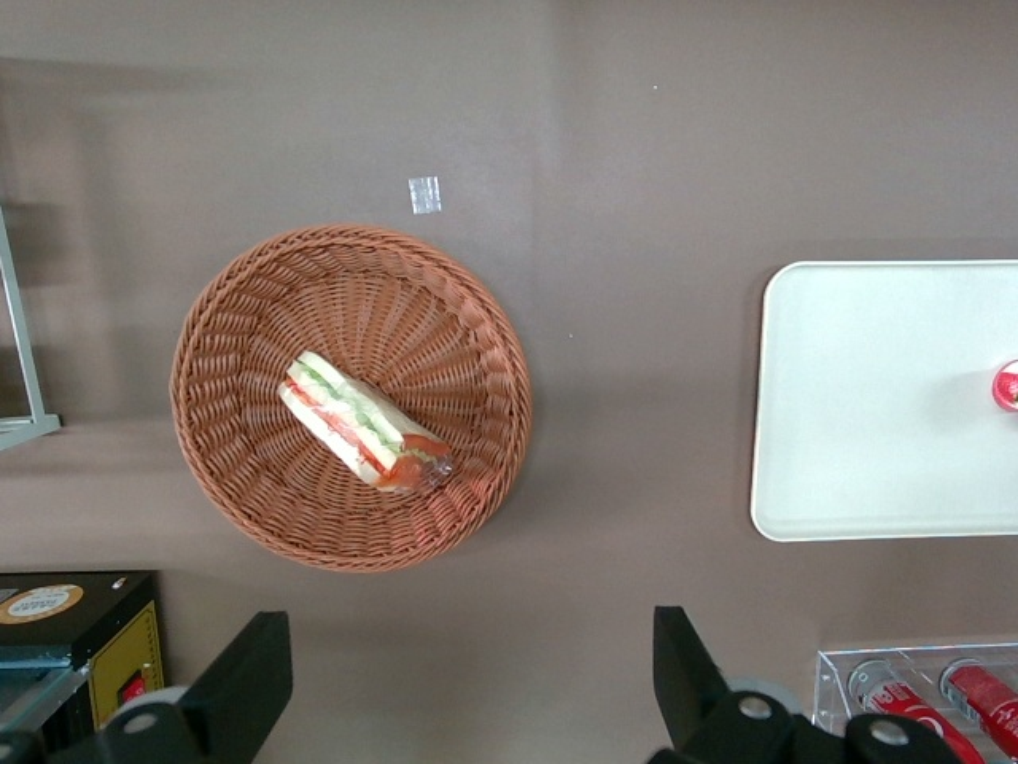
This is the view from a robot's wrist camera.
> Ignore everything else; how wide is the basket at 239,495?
Approximately 11.7 inches
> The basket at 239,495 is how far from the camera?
Approximately 21.0 inches
